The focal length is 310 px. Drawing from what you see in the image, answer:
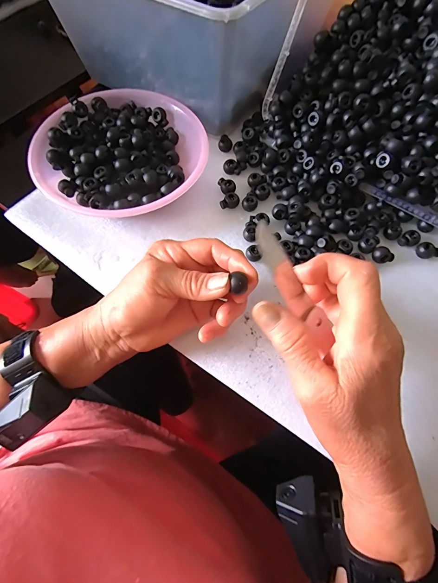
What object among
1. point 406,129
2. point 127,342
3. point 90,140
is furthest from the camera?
point 90,140

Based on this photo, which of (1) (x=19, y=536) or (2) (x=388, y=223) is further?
(2) (x=388, y=223)

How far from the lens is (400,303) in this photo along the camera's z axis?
317mm

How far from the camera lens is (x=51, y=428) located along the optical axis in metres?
0.40

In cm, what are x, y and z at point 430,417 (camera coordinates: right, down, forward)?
(18.4, 11.0, 26.9)

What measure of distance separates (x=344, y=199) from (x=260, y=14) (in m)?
0.20

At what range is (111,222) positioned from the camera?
34.4 cm

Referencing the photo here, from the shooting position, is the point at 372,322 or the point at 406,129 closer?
the point at 372,322

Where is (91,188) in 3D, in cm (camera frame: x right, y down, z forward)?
(-13.7, -11.1, 33.3)

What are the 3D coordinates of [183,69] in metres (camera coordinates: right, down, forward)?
(-0.040, -0.253, 0.352)

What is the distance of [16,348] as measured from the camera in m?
0.26

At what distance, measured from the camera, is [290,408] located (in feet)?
0.89

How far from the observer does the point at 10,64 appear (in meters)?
0.51

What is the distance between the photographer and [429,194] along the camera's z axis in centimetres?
33.1

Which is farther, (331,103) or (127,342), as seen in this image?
(331,103)

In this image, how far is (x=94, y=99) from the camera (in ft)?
1.23

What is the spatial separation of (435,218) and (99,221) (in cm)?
36.2

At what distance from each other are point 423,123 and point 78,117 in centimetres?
38.5

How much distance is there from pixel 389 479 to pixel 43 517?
21.3 cm

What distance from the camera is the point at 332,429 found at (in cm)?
17.8

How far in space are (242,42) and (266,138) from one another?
0.10 metres

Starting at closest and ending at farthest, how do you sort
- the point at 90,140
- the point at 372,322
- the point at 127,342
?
the point at 372,322, the point at 127,342, the point at 90,140

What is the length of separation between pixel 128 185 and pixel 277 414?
0.918 ft
